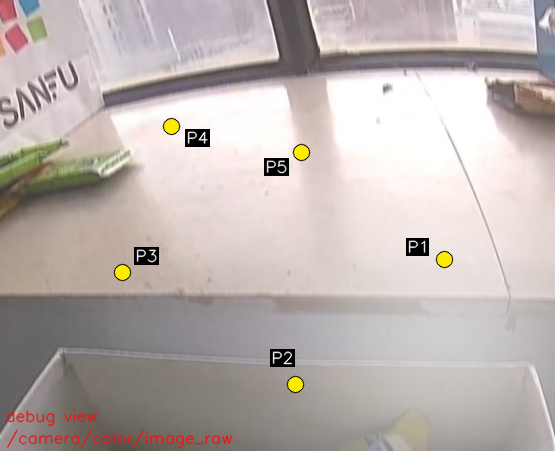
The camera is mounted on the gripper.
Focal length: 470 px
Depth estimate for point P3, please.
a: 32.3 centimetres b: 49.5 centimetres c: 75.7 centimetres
a
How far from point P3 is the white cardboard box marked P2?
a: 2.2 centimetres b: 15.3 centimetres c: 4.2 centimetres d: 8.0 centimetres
b
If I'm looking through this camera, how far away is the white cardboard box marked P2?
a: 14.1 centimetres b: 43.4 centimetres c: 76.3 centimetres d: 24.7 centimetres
d
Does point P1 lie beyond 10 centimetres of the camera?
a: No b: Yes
b
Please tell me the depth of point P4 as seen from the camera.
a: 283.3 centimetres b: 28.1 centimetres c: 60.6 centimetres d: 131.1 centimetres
c
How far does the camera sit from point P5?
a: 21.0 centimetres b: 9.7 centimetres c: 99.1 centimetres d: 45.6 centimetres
d
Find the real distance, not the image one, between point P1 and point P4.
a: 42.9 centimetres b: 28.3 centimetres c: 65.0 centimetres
a
